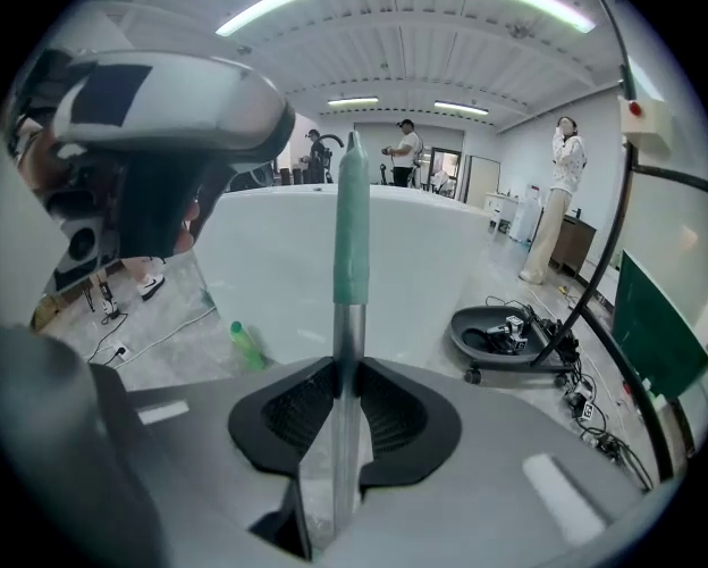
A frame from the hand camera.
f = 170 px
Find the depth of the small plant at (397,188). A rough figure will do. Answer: No small plant in view
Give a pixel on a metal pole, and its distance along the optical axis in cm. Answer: (346,379), 10 centimetres
